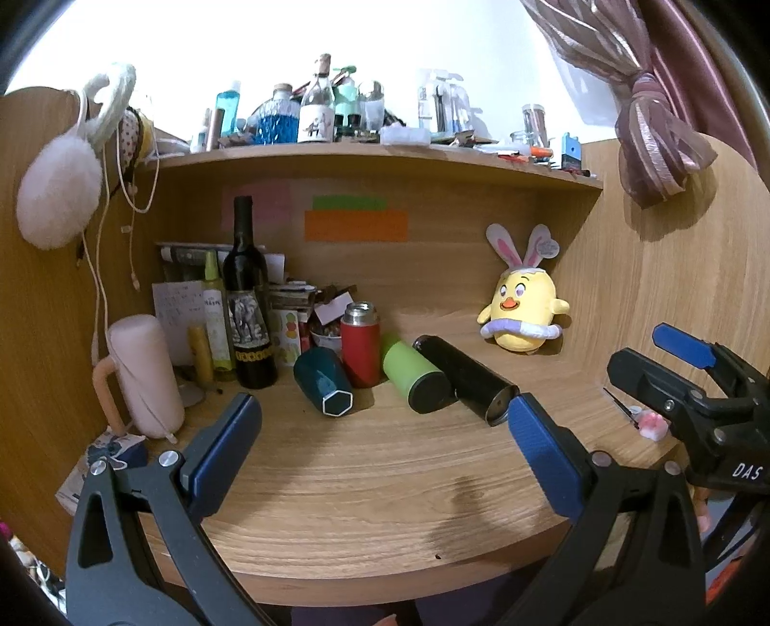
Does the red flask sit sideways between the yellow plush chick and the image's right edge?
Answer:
No
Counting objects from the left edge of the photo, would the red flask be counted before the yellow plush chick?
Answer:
Yes
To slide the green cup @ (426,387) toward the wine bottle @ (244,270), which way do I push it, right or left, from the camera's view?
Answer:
Left
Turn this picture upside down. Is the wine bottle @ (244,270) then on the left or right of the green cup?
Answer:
Right
